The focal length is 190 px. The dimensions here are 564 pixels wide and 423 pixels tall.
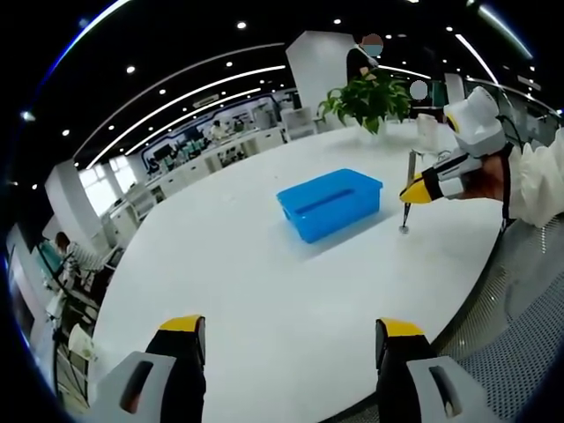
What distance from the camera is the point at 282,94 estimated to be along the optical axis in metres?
4.739

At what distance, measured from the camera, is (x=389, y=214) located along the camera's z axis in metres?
0.299

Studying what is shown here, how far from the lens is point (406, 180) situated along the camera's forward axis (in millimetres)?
379

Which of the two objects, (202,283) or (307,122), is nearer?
(202,283)

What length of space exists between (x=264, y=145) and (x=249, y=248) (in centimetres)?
256.8

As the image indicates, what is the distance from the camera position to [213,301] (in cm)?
24.6

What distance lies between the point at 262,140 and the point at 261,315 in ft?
8.890

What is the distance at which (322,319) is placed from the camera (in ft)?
0.621

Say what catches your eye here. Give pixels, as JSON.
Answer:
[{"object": "container", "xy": [330, 203]}]

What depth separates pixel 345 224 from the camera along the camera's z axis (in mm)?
300

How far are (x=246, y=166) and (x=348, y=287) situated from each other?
0.809 meters

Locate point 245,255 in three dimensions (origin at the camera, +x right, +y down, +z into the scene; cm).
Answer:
(-8.2, 4.6, 31.5)

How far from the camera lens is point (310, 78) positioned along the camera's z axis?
2.595 m

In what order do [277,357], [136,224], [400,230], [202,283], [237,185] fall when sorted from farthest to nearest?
1. [136,224]
2. [237,185]
3. [202,283]
4. [400,230]
5. [277,357]

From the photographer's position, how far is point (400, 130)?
0.826 m

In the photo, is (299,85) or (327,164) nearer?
(327,164)

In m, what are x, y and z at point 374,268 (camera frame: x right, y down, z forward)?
(0.107, 0.051, 0.223)

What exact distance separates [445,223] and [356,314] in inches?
8.76
